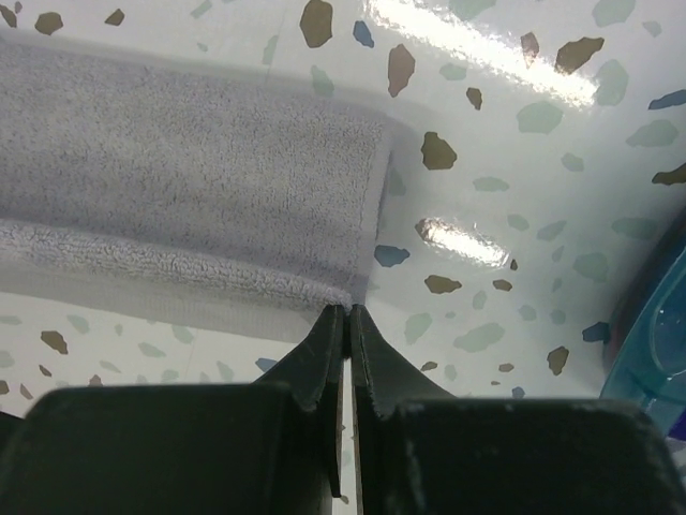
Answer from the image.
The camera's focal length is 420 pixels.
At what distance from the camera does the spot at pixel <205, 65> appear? Maybe 7.5 inches.
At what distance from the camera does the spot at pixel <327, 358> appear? Maybe 3.7 inches.
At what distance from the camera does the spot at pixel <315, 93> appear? Maybe 7.6 inches.
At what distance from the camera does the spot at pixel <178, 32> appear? Maybe 7.4 inches.
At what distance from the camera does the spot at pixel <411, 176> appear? Maybe 8.0 inches.
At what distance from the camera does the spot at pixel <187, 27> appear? Maybe 7.3 inches.
